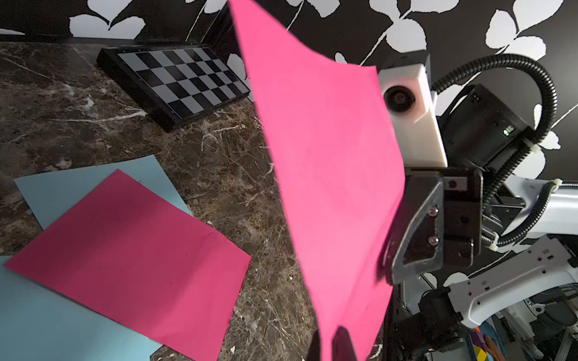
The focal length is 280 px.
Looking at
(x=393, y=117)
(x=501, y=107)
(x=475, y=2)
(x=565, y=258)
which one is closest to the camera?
(x=393, y=117)

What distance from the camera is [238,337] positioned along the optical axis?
14.39 inches

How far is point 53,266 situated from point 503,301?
1.889ft

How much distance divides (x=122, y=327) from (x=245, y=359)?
0.140 meters

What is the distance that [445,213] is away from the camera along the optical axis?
0.191 m

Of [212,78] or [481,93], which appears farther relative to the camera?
[212,78]

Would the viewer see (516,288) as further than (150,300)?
Yes

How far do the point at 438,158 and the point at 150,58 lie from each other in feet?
1.676

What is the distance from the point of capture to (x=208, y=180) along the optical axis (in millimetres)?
489

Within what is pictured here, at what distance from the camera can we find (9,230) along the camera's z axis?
292 mm

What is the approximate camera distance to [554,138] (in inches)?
23.65

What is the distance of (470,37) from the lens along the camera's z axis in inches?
23.41

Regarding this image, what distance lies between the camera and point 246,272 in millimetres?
426

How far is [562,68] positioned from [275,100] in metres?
0.806

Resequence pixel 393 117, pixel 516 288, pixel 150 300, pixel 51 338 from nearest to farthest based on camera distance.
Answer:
pixel 393 117
pixel 51 338
pixel 150 300
pixel 516 288

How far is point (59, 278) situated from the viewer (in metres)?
0.291

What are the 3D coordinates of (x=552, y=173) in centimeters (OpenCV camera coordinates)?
(65.5, -1.7, 62.7)

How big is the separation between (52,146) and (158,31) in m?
0.384

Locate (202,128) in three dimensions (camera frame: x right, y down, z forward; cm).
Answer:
(-15.8, -9.2, 55.7)

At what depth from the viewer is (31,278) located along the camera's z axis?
0.919ft

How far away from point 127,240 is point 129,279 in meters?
0.044

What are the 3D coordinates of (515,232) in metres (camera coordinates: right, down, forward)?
(0.244, 0.053, 0.277)
